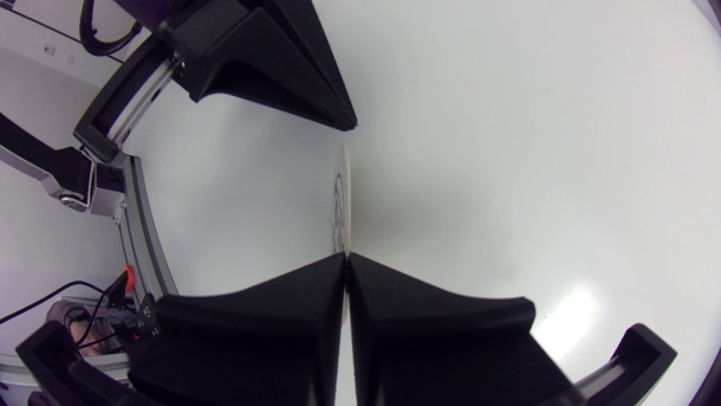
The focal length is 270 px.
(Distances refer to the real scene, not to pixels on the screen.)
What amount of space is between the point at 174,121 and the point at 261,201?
249 millimetres

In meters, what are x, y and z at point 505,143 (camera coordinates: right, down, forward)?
(0.100, -0.039, 0.162)

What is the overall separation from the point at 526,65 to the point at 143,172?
54.5 centimetres

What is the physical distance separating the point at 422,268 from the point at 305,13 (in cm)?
16.3

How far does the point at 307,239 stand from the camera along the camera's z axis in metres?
0.21

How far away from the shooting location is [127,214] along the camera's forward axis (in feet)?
0.95

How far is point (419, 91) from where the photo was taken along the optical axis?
0.19m

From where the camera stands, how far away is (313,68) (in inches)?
4.38

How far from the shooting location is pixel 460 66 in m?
0.18

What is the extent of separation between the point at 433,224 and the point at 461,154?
2.02 inches

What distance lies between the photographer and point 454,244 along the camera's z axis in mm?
168

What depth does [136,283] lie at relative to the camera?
257 millimetres

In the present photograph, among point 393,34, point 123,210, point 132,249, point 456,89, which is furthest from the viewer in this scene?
point 123,210

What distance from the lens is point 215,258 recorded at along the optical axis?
0.25m

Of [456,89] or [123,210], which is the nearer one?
[456,89]

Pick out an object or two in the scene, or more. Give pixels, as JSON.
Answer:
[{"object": "coaster", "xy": [343, 201]}]

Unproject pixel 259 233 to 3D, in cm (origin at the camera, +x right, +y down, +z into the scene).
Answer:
(-9.0, 2.8, 22.9)

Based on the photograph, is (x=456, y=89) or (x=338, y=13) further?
(x=338, y=13)
